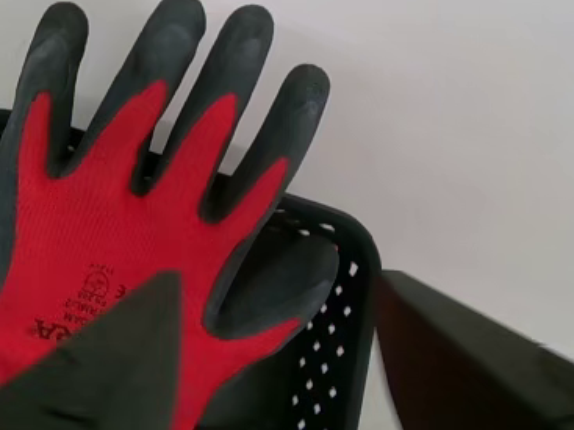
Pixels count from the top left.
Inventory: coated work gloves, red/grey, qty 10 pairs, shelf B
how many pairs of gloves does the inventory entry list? 10 pairs
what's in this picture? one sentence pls A red and dark grey work glove lies over a black perforated basket on a pale surface, with blurry dark gripper fingers at the bottom edge.
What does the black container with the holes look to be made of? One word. Plastic
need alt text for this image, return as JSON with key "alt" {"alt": "Red and dark grey work glove resting on a black perforated basket, seen from a gripper camera"}
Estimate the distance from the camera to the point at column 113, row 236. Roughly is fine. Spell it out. Twenty centimetres.
